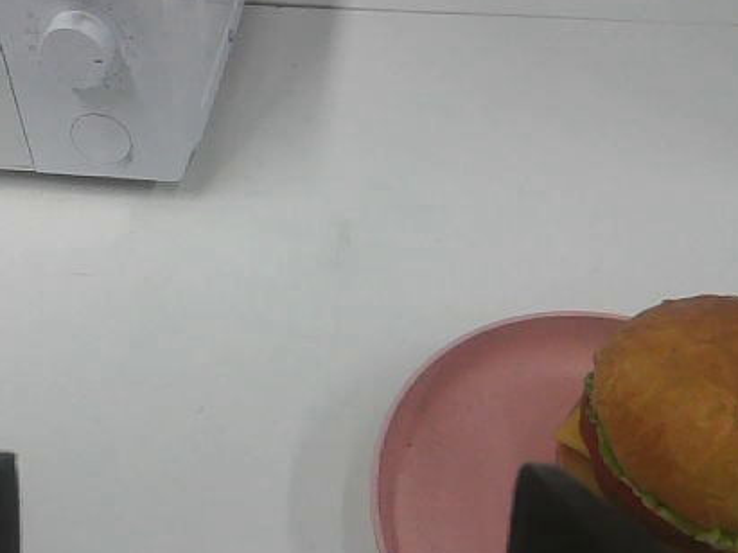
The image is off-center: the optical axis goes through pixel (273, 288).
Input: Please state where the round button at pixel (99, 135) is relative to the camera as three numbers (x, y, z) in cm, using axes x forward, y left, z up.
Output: (51.5, 10.0, 8.6)
